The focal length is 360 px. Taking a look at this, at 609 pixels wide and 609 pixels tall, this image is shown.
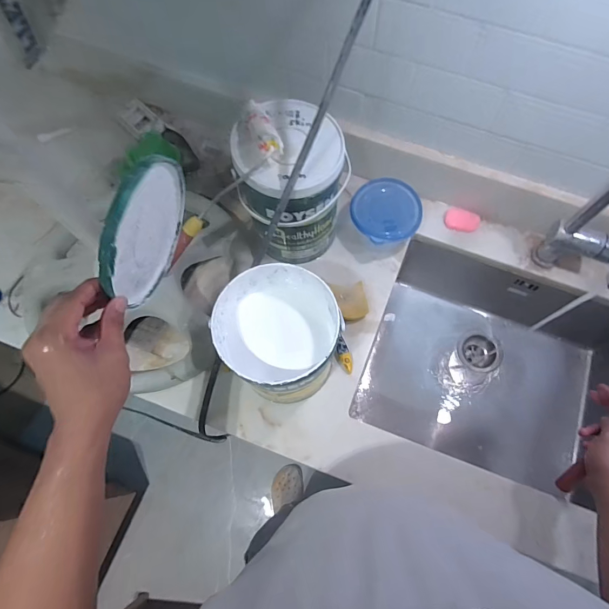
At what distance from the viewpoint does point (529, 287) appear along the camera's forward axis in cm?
75.2

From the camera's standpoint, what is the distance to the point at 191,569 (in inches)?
48.11

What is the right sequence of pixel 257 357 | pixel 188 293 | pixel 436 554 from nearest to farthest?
pixel 436 554, pixel 257 357, pixel 188 293

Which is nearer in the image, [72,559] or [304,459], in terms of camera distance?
[72,559]

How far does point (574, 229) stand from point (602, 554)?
50.4cm

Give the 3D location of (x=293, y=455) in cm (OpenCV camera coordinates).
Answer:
(-1.9, 25.8, 59.7)

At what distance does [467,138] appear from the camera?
2.208 ft

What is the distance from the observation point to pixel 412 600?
0.823 ft

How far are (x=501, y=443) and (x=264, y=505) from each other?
87.8 centimetres

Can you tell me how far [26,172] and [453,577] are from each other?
40.70 inches

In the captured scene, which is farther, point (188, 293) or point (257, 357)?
point (188, 293)

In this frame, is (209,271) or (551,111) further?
(209,271)

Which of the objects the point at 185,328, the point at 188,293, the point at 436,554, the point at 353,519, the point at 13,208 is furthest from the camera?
the point at 13,208

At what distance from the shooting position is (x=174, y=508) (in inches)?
51.15

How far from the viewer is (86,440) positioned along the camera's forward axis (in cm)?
33.7

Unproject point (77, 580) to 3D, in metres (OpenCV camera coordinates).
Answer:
(-0.196, 0.240, 0.307)

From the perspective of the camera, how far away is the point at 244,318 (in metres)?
0.556

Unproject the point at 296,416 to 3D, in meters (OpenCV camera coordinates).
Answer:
(-0.013, 0.197, 0.623)

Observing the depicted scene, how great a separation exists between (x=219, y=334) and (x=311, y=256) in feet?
0.936

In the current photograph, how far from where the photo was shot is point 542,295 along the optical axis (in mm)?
743

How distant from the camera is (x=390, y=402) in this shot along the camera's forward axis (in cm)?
84.5

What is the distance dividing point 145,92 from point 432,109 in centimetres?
68.6

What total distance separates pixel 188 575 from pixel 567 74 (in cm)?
163.8
